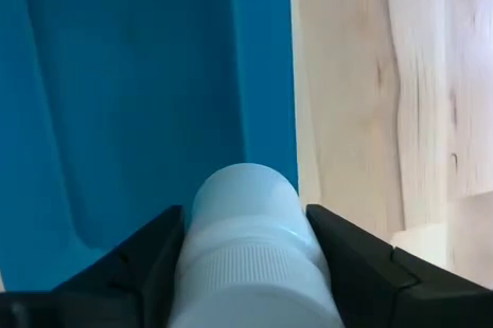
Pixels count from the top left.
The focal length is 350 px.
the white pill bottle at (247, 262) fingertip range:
1.6 in
